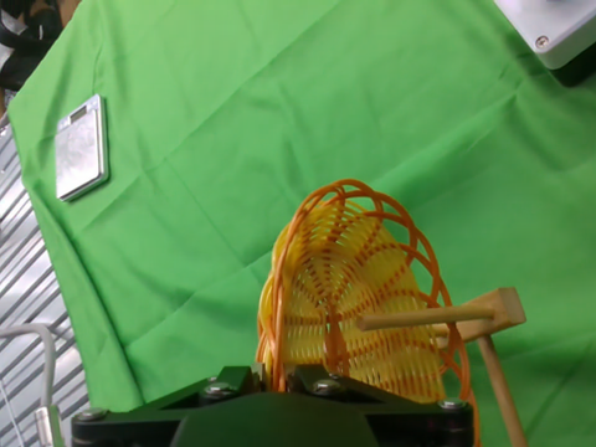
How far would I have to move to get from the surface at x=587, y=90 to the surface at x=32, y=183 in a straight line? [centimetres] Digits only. 74.5
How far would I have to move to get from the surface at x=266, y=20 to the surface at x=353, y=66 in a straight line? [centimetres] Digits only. 13.4
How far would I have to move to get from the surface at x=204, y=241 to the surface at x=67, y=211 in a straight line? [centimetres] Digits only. 28.2
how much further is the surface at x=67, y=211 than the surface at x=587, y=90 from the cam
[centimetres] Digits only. 38.5
